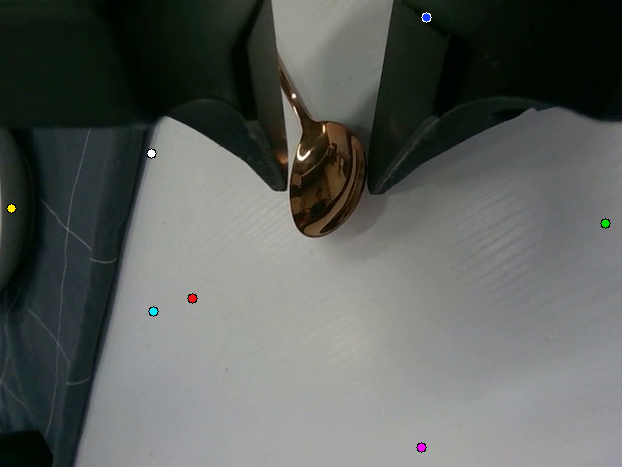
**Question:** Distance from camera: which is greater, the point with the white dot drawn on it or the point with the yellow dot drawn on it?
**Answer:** Of the point with the white dot drawn on it and the point with the yellow dot drawn on it, the more distant from the viewpoint is the point with the yellow dot drawn on it.

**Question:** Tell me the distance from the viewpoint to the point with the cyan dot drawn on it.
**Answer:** The point with the cyan dot drawn on it sits 22.7 cm from the camera.

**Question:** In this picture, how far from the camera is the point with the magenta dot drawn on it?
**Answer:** Judging by eye, the point with the magenta dot drawn on it is 13.8 cm from the camera.

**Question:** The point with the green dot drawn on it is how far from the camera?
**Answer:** The camera is separated from the point with the green dot drawn on it by 10.8 cm.

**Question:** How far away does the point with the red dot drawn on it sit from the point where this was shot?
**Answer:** The distance from the camera to the point with the red dot drawn on it comes out to 20.7 cm.

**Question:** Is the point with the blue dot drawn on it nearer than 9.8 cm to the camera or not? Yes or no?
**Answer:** Yes

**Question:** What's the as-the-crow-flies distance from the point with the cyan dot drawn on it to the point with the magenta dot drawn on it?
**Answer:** The direct distance between the point with the cyan dot drawn on it and the point with the magenta dot drawn on it works out to 16.6 cm.

